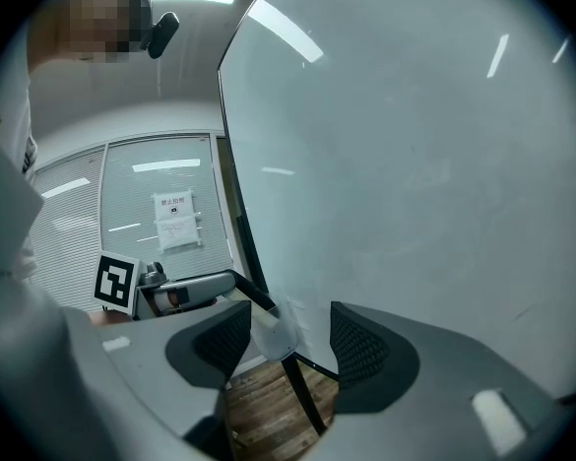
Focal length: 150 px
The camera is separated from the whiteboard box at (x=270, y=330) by 20 centimeters.
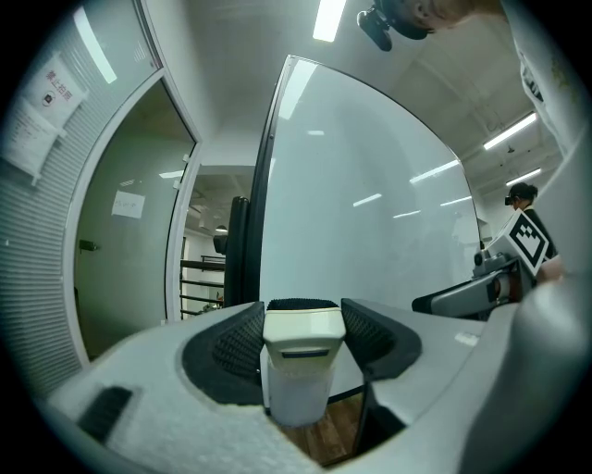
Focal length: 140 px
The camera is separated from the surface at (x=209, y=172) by 151 centimeters.
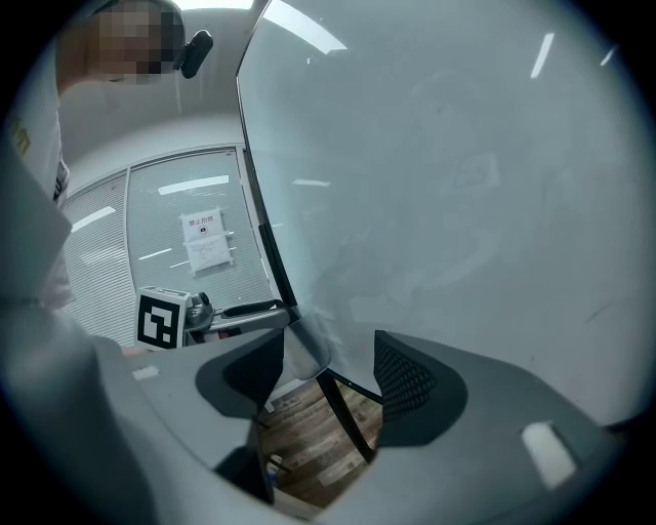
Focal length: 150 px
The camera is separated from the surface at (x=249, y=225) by 122 centimeters.
